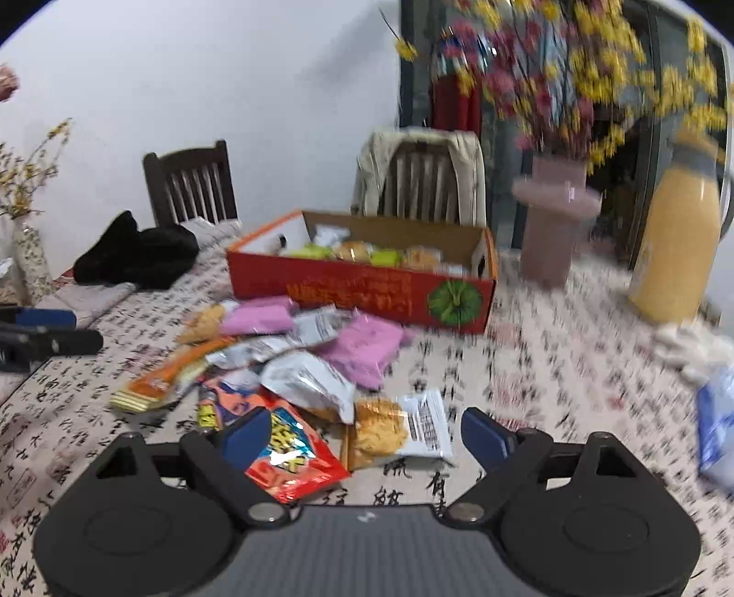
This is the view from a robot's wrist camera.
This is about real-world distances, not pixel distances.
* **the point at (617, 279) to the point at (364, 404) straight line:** 58.5 cm
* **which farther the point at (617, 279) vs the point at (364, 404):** the point at (617, 279)
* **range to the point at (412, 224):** 53.3 cm
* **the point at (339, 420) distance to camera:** 24.4 cm
